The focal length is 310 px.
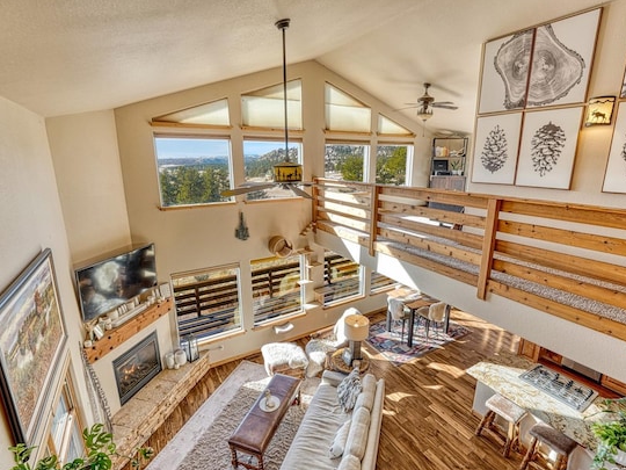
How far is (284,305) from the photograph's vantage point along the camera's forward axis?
21.5 ft

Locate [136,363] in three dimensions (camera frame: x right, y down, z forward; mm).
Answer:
(-2664, 1944, 4700)

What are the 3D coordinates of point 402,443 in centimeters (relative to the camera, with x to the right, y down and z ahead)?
(122, 284, 421)

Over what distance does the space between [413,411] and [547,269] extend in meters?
3.07

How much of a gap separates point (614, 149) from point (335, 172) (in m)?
4.44

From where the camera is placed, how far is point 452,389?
516cm

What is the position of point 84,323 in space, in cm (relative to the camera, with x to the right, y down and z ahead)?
(-286, 110, 390)

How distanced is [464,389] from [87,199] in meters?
6.28

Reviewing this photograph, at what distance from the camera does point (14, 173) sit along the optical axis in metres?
2.24

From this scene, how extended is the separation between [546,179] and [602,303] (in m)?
1.70

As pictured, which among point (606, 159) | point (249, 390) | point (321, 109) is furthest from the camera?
point (321, 109)

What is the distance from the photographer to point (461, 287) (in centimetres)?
337

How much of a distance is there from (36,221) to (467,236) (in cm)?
404

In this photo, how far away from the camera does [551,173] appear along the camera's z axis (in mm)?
3556

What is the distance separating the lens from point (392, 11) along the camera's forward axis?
358 cm

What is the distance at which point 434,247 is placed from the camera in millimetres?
3726

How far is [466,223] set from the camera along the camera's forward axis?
10.9 feet

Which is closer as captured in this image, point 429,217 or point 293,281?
point 429,217

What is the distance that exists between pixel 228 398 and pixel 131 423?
4.54 feet

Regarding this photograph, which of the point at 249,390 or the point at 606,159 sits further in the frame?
the point at 249,390

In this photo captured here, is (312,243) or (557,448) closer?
(557,448)

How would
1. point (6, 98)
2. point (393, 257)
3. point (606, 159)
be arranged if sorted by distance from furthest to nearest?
point (393, 257) → point (606, 159) → point (6, 98)

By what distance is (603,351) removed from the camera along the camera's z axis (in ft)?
7.70
